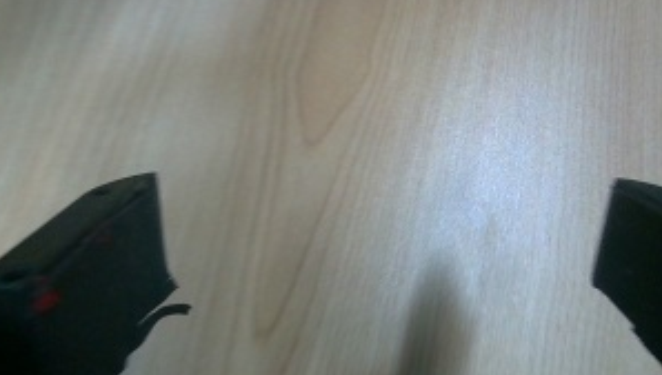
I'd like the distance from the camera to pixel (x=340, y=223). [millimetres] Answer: 145 mm.
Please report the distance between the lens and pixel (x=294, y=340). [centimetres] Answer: 13.4 cm.
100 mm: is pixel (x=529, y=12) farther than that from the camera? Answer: Yes.
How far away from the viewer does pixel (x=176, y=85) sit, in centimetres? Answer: 15.6 cm.
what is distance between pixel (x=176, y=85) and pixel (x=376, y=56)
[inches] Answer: 2.6 in.
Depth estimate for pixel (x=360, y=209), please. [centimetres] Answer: 14.6 cm.
